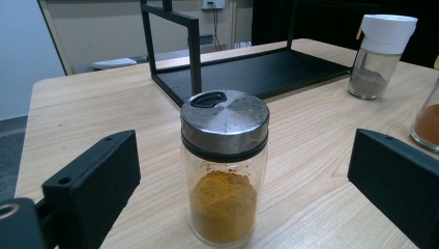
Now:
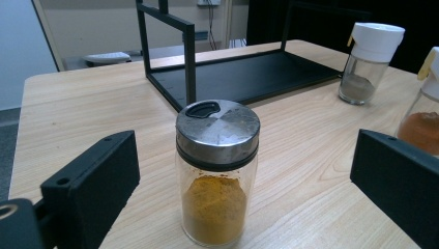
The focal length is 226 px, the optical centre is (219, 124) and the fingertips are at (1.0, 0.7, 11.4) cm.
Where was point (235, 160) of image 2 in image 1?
[244, 149]
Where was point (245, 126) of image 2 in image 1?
[254, 114]
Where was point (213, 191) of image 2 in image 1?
[222, 187]
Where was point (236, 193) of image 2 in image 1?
[246, 189]
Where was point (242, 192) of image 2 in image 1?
[252, 188]
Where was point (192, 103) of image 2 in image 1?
[197, 94]
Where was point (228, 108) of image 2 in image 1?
[235, 97]
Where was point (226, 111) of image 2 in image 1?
[233, 100]
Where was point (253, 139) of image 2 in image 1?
[262, 127]
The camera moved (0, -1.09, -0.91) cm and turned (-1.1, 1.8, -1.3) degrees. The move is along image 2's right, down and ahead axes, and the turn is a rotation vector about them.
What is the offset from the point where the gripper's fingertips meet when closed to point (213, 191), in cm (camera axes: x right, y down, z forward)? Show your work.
Match in image 1: (222, 187)
Lens distortion: small
With the camera's turn undone = (222, 187) rotated by (1.1, -1.8, 1.3) degrees = (214, 182)
Shift in y = 182 - 191 = -9 px, too small to triangulate
Estimated depth: about 17.4 cm
Right of the camera = (x - centre x) * depth / focal length = (213 - 219) * 17.4 / 226 = -0.5 cm
Down from the camera = (y - centre y) * depth / focal length = (191 - 124) * 17.4 / 226 = 5.2 cm
Offset = (right, down, depth) - fingertips = (-0.5, 5.2, 17.4) - (1.0, 0.7, 11.4) = (-1.5, 4.5, 6.0) cm
If I closed now, would that point be between the fingertips? no
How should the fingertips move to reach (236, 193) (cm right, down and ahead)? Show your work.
Match in image 1: (246, 189)
Lens distortion: small
With the camera's turn undone = (246, 189) rotated by (1.1, -1.8, 1.3) degrees = (237, 185)
Shift in y = 185 - 193 = -8 px, too small to triangulate
Estimated depth: about 17.9 cm
Right of the camera = (x - centre x) * depth / focal length = (236 - 219) * 17.9 / 226 = 1.3 cm
Down from the camera = (y - centre y) * depth / focal length = (193 - 124) * 17.9 / 226 = 5.5 cm
Offset = (right, down, depth) - fingertips = (1.3, 5.5, 17.9) - (1.0, 0.7, 11.4) = (0.3, 4.8, 6.5) cm
If I closed now, would that point be between the fingertips? no
